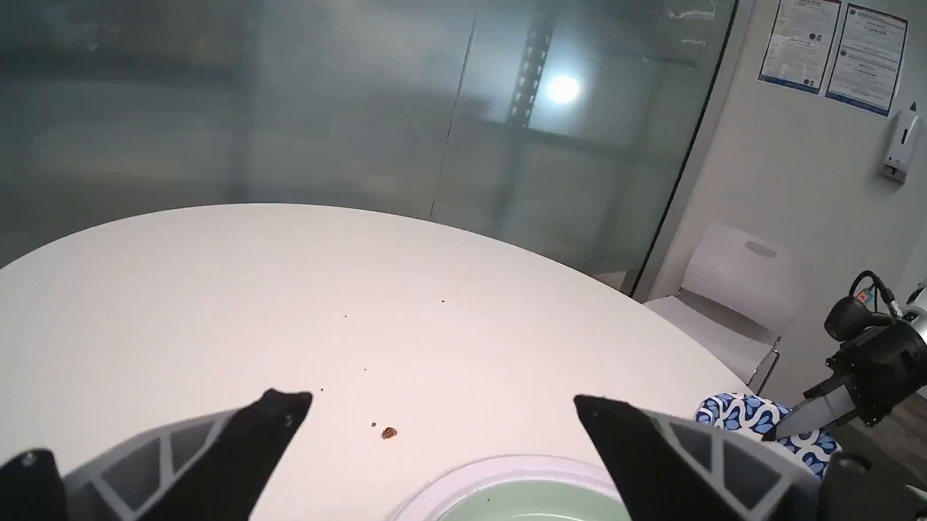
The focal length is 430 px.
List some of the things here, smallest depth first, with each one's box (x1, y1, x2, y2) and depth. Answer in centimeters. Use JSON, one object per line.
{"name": "blue patterned cloth", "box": [695, 393, 839, 478], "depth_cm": 37.4}
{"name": "white chair", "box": [645, 223, 814, 392], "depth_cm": 173.9}

